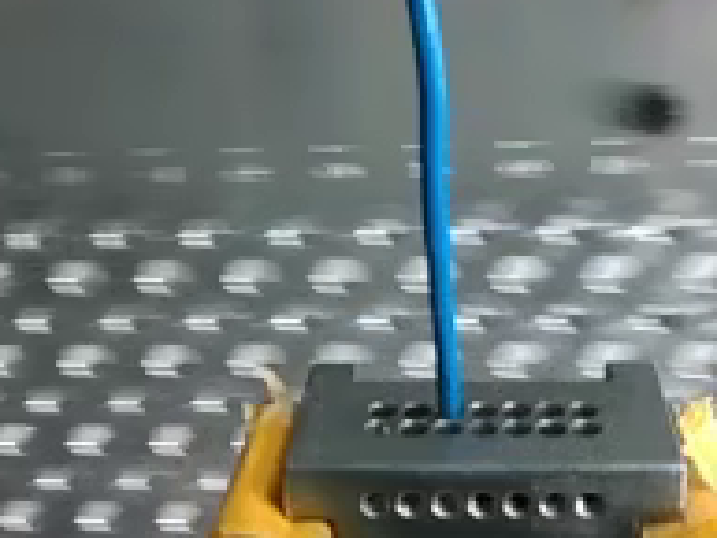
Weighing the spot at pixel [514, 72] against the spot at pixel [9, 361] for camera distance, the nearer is the spot at pixel [514, 72].
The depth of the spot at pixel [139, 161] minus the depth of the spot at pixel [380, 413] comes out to five inches.
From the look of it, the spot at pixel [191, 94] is ten inches from the camera.
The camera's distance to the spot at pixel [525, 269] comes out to nine inches.
